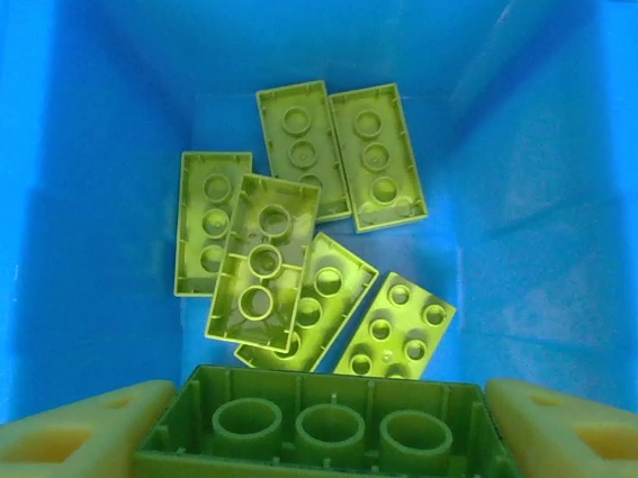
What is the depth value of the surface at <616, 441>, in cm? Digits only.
7.0

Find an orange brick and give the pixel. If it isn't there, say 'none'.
none

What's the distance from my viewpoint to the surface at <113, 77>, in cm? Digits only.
13.1

